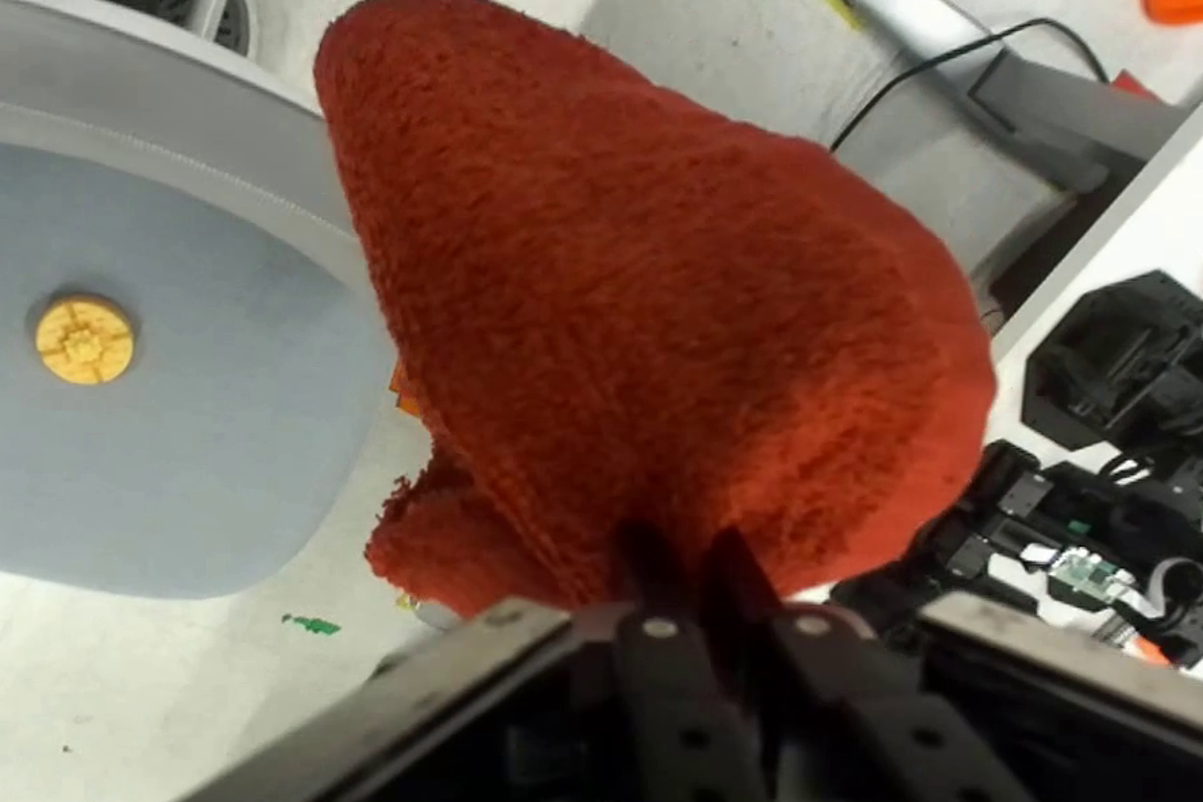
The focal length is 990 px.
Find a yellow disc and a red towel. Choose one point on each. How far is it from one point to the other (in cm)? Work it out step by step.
Yellow disc: pixel (87, 339), depth ~ 78.3 cm
Red towel: pixel (693, 346), depth ~ 17.0 cm
Difference across the image ~ 37.9 cm
Depth difference = 78.3 - 17.0 = 61.3 cm
Straight-line distance = sqrt(difference across the image**2 + depth difference**2) = sqrt(37.9**2 + 61.3**2) = 72.1 cm
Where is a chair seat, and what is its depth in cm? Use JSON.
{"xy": [146, 484], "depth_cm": 87.7}
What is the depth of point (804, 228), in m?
0.172
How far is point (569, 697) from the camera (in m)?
0.115
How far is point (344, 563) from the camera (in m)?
1.525
